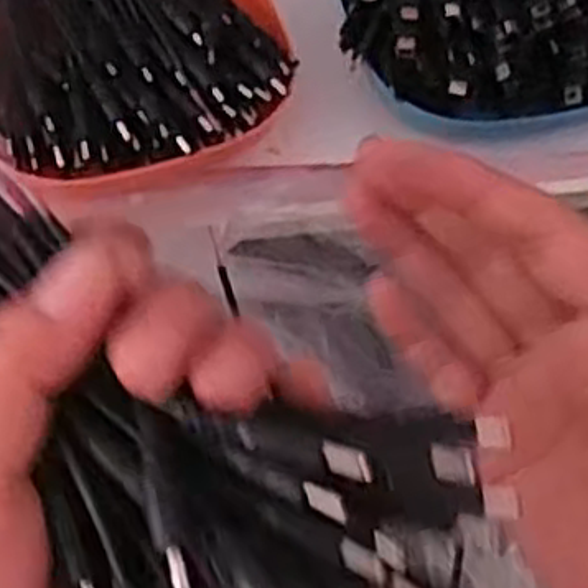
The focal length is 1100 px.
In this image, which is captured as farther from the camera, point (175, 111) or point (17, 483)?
point (175, 111)

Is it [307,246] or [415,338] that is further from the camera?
[307,246]

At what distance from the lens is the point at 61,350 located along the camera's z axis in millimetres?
227

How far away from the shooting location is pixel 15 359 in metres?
0.225

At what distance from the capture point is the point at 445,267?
1.082ft

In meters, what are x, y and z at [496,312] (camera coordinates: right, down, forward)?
(0.060, 0.005, 0.327)

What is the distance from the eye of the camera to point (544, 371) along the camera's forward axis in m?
0.323

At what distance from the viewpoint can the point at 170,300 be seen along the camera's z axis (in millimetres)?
234

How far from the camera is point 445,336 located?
0.338 metres

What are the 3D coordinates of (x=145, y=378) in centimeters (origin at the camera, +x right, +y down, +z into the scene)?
(-3.0, 1.7, 22.7)

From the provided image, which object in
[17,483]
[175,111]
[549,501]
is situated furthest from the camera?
[175,111]

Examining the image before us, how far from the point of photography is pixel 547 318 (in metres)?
0.321

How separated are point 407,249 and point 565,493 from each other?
0.082m

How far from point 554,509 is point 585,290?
6.5 cm

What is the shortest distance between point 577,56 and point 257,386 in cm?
26.7

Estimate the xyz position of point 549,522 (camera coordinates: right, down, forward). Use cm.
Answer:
(7.2, 6.4, 31.9)

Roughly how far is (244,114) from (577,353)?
0.596 feet

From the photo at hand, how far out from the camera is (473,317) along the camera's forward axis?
33.1 cm

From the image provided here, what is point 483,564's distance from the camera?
0.385 metres

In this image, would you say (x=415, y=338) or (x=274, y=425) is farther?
(x=415, y=338)

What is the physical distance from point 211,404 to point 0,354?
0.044 meters

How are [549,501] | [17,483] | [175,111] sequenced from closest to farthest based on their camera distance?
[17,483]
[549,501]
[175,111]

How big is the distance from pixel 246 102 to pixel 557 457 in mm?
193
